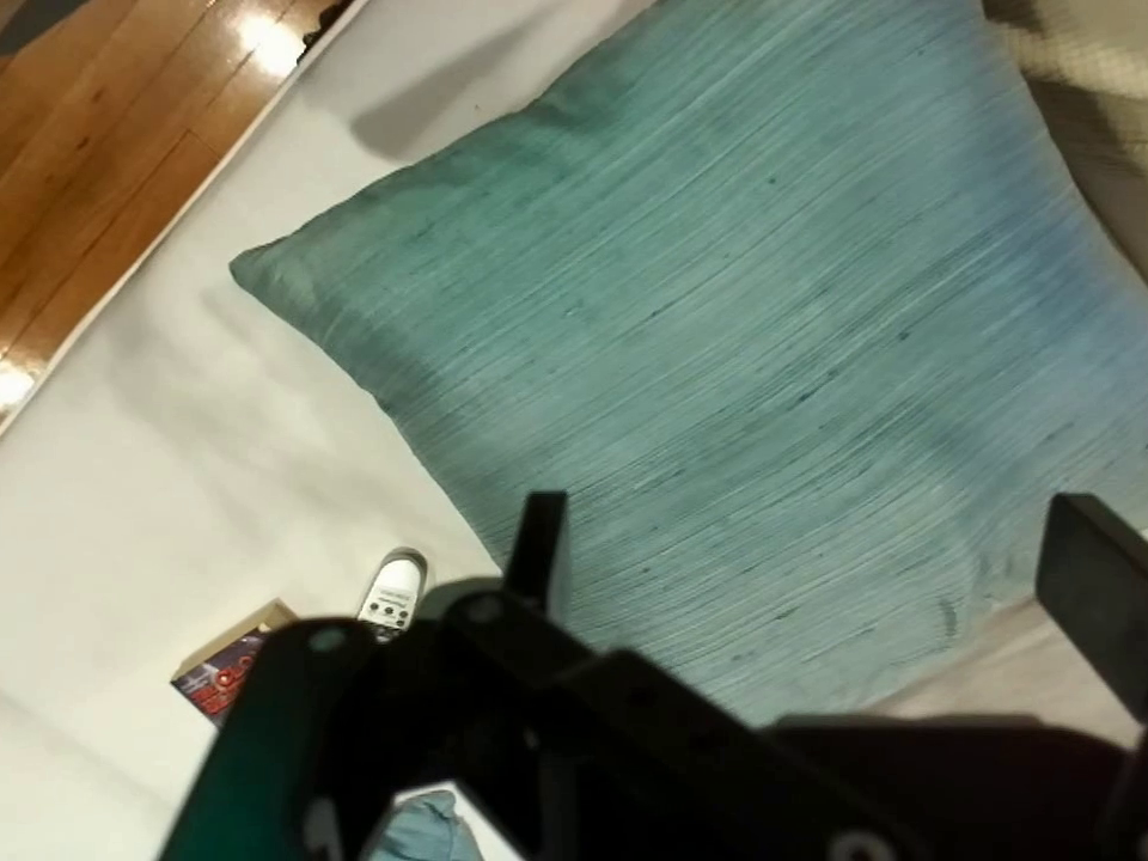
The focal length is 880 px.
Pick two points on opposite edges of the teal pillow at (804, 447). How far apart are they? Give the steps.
Real size: about 30.8 cm
Edge pixels: (573, 67), (931, 657)
Apparent size = sqrt((931 - 573)^2 + (657 - 67)^2) = 690 px
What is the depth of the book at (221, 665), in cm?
74.6
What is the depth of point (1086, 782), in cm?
8.7
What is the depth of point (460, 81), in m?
0.591
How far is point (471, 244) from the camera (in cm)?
38.1
